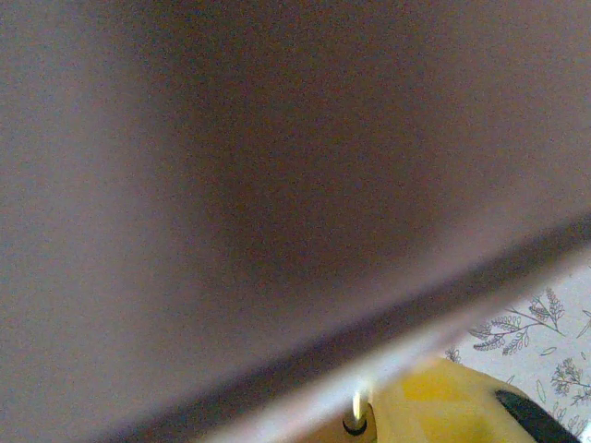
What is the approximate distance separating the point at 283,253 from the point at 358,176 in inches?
1.44

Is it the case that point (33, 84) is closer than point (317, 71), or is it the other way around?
point (33, 84)

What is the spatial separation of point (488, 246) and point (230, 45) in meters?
0.125

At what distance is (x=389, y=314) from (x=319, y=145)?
65 millimetres

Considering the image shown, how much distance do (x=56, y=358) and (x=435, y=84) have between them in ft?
0.484

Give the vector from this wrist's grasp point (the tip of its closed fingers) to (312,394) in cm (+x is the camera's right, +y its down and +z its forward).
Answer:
(0.3, 2.3, 2.4)

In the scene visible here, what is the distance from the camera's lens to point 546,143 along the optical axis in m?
0.159

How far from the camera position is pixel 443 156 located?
0.447 feet

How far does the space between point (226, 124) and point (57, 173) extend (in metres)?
0.044

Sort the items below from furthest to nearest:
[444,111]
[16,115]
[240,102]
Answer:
[444,111] > [240,102] > [16,115]

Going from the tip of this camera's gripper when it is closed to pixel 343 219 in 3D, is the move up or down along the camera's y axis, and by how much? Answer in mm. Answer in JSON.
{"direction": "up", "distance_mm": 35}

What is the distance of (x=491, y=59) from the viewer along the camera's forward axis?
0.143 metres

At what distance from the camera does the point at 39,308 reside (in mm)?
88

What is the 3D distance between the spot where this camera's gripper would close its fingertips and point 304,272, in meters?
0.030

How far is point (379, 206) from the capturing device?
12.6 centimetres

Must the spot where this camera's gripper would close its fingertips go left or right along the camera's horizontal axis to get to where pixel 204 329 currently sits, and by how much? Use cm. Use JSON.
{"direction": "left", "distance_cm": 3.0}

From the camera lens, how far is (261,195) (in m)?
0.108

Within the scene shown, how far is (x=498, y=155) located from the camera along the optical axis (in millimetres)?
147

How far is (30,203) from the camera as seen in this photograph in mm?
85

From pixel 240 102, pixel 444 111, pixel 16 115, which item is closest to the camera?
pixel 16 115

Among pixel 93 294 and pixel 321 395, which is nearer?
pixel 93 294

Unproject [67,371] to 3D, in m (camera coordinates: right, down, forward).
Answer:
(-0.060, 0.039, 0.092)

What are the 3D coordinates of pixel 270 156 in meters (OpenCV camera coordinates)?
(-0.009, -0.020, 0.108)

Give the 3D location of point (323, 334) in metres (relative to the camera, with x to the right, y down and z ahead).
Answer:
(0.008, 0.038, 0.120)

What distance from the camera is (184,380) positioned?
0.073 meters

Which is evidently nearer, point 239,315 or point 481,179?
point 239,315
